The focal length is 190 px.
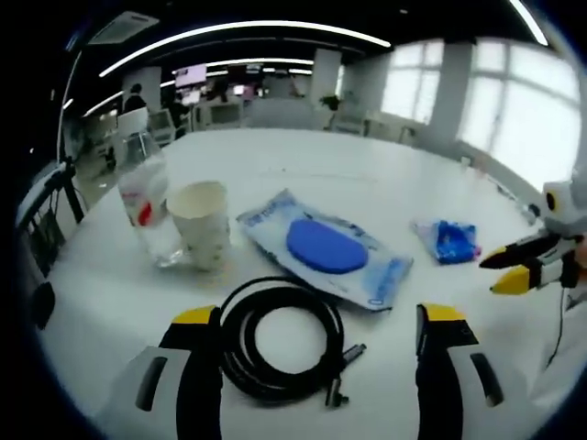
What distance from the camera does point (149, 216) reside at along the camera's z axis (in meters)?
0.140

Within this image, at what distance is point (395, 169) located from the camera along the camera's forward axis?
0.587 m

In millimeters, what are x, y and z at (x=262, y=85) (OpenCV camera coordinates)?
(-676, -1869, 2042)

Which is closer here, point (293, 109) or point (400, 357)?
point (400, 357)

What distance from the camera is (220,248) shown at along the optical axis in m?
0.186

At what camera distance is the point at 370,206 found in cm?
35.5

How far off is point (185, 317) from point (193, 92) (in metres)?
3.754

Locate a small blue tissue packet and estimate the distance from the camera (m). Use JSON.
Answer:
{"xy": [448, 241], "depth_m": 0.279}

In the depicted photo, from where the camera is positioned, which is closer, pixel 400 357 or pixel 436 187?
pixel 400 357

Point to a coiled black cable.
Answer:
[275,344]

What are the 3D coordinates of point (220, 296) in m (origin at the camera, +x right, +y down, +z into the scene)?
(-0.095, 0.072, 0.174)

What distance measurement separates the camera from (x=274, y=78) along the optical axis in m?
1.948

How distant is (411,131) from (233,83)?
9.898 ft

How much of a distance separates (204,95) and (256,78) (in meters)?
0.952

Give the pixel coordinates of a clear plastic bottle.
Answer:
(147,209)

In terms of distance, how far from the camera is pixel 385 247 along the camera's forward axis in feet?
0.815

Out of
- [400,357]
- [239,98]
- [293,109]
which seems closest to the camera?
[400,357]

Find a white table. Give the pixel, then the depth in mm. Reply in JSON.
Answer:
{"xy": [367, 174], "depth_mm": 491}

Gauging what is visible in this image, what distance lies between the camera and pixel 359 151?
2.270ft

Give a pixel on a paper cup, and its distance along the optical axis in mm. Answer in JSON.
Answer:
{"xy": [204, 223], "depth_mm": 151}

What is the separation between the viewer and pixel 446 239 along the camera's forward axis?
280mm

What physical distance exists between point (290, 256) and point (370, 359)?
0.139 m
